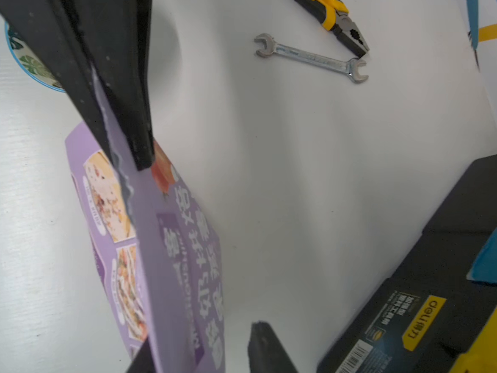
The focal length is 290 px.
1. How should the jaws travel relative to themselves to get to the wrench at (272, 48)?
A. right 7.1 cm, up 6.1 cm, forward 30.9 cm
B. right 7.1 cm, down 6.1 cm, forward 30.9 cm
C. left 7.1 cm, up 6.1 cm, forward 30.9 cm
D. left 7.1 cm, down 6.1 cm, forward 30.9 cm
A.
2. Is the yellow-handled pliers at (326, 7) left or right of the robot hand?
A. left
B. right
B.
3. Ignoring left-right and up-down, how far ahead of the fingers along the approach axis is the yellow-handled pliers at (326, 7)?
A. 18.5 cm
B. 34.0 cm
B.
